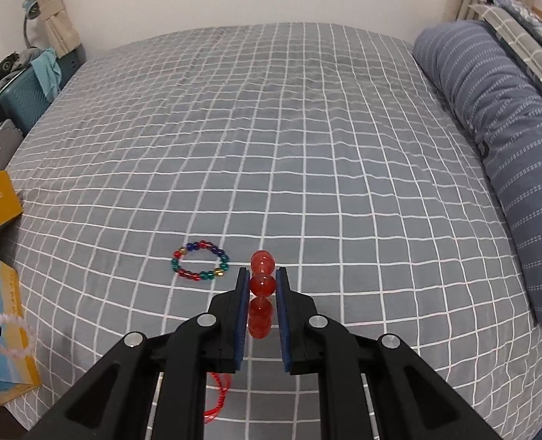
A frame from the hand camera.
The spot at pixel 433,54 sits 44.3 centimeters from the camera.
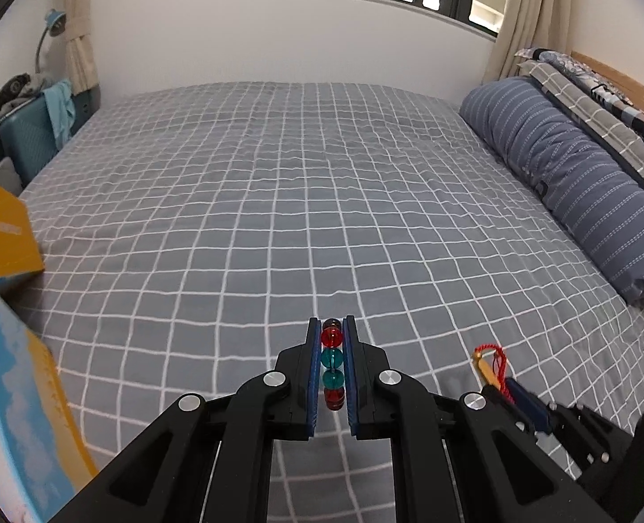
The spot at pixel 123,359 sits 20.8 centimeters from the camera.
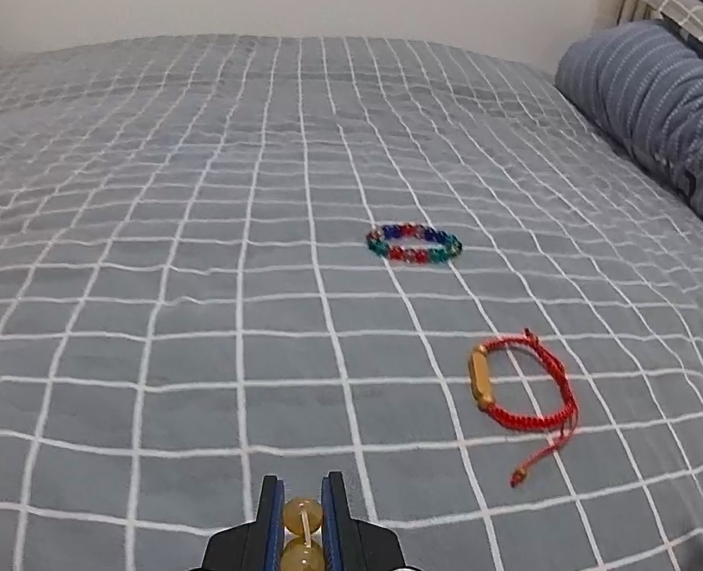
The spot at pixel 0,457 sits 17.0 centimeters from the camera.
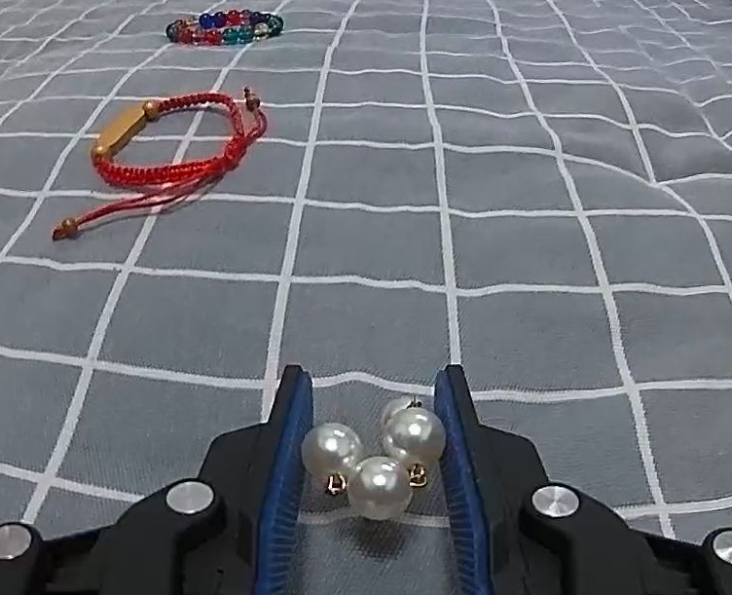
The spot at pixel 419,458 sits 11.3 centimeters from the camera.
